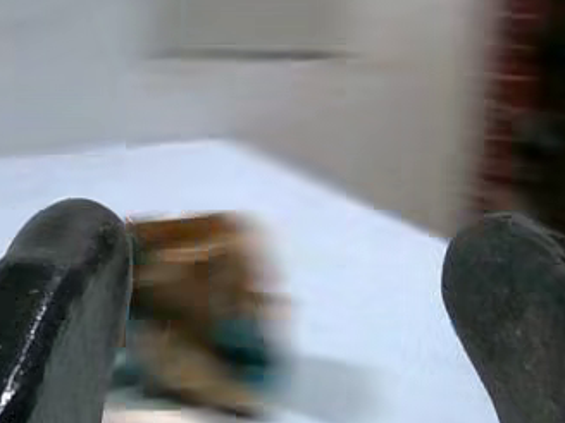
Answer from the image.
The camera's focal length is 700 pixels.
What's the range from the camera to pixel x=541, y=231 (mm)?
92 mm.
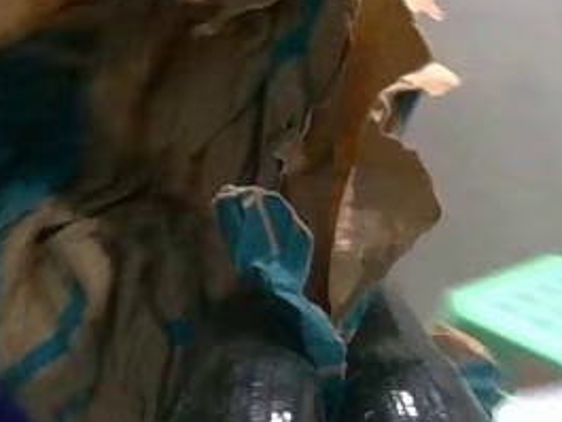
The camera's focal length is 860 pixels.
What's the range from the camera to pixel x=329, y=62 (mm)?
97 mm.
